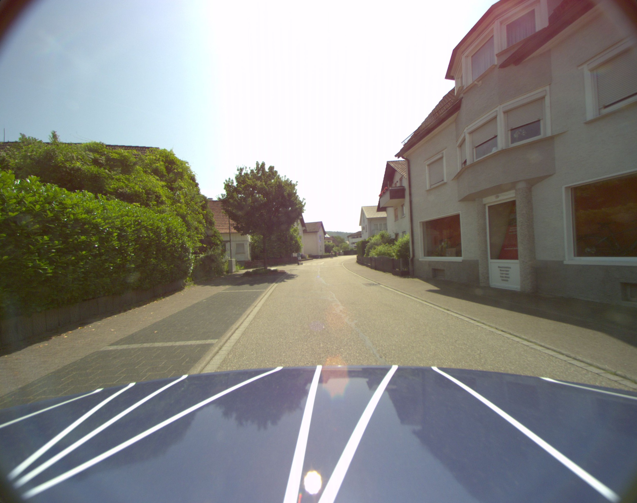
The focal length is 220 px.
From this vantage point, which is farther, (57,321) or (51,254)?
(57,321)

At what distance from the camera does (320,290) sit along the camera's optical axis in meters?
9.82

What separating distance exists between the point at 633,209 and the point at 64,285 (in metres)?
12.9

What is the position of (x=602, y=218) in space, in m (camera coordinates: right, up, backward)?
(7.43, 0.92, -5.88)

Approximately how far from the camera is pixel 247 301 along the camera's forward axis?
25.8 feet

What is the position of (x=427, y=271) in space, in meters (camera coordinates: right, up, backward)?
(5.10, -0.81, -10.53)

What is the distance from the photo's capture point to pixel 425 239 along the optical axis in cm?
1128

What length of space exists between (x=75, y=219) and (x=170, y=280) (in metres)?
4.79

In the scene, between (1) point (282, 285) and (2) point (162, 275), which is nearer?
(2) point (162, 275)

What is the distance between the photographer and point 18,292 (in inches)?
153

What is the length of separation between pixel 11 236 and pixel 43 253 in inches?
21.2

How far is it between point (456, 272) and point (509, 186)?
3.69 metres

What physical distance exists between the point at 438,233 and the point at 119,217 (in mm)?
12481

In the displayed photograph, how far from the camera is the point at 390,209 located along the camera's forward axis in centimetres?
2730

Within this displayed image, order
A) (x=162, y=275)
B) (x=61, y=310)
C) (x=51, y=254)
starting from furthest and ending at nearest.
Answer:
(x=162, y=275)
(x=61, y=310)
(x=51, y=254)

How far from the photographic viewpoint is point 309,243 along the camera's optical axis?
2218 inches

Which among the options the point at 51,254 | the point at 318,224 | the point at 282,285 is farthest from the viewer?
the point at 318,224

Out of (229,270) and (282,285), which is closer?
(282,285)

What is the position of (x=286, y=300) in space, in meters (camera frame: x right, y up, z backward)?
(-1.18, -1.66, -8.06)

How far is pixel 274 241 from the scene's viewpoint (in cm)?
3309

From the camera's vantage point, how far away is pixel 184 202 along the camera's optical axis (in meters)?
12.2

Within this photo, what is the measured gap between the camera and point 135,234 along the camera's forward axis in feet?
21.5

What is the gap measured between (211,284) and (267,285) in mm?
3547
